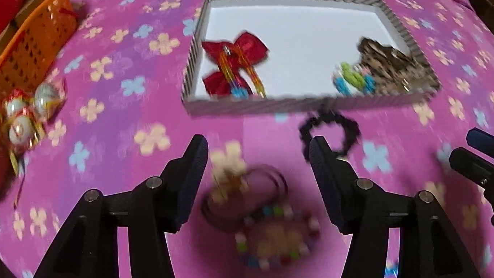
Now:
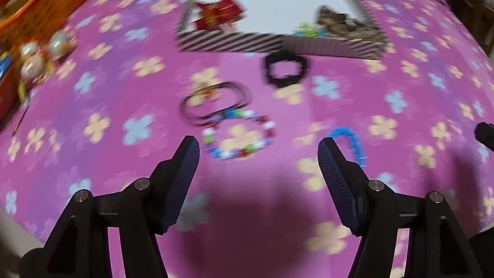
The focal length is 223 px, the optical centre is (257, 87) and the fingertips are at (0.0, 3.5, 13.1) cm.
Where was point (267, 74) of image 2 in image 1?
[305, 148]
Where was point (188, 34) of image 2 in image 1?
[202, 100]
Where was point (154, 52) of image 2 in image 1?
[156, 116]
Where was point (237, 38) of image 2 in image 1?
[266, 105]
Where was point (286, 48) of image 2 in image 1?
[328, 111]
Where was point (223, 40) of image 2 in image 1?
[248, 107]
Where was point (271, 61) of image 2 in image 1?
[308, 128]
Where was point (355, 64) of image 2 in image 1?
[403, 116]
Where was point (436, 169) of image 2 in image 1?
[478, 230]
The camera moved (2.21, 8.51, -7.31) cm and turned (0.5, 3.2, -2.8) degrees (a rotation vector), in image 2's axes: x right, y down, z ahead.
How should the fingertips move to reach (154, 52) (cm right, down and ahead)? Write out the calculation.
Match in image 1: (156, 116)
Lens distortion: too large to triangulate
Estimated depth ≈ 31.0 cm
Right of the camera ≈ -15.7 cm
Down from the camera ≈ -5.4 cm
From the fingertips = (right, down, depth) - fingertips = (-15.7, -5.4, 31.0) - (0.0, 3.5, 13.1) = (-15.7, -8.9, 17.9) cm
Between the fingers? no
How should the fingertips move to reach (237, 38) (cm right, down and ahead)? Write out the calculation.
Match in image 1: (266, 105)
Lens distortion: small
Corrected for the turn = (266, 105) rotated by (-0.5, -3.2, 2.8) degrees = (253, 107)
Shift in y = 107 - 38 = 69 px
Pixels from centre = 107 - 87 = 20 px
Depth = (focal length · move down - pixels from centre · move ahead) / shift = (223 · 8.51 - 20 · (-7.31)) / 69 = (1897.73 - (-146.2)) / 69 = 2043.93 / 69 = 29.6 cm
Right of the camera ≈ -2.6 cm
Down from the camera ≈ -6.7 cm
From the fingertips = (right, down, depth) - fingertips = (-2.6, -6.7, 29.6) - (0.0, 3.5, 13.1) = (-2.6, -10.2, 16.5) cm
Between the fingers? no
